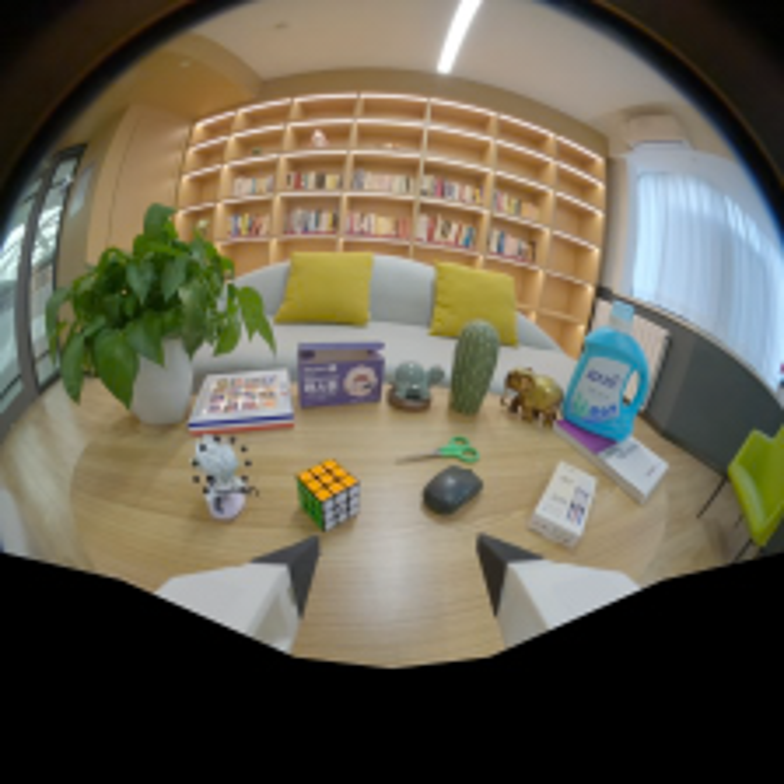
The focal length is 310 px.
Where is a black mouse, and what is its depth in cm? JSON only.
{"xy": [453, 488], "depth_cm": 36.4}
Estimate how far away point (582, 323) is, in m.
2.463
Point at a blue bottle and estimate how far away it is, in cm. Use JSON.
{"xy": [607, 386], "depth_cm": 49.4}
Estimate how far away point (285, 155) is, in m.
1.779
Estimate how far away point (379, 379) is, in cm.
58.0
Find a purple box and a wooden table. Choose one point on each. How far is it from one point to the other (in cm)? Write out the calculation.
Purple box: at (341, 376), depth ≈ 55.3 cm
Wooden table: at (386, 603), depth ≈ 24.6 cm
Gap in the image plane ≈ 25.2 cm
Depth gap = 55.3 - 24.6 = 30.7 cm
Total distance = sqrt(gap in the image plane^2 + depth gap^2) = sqrt(25.2^2 + 30.7^2) = 39.7 cm
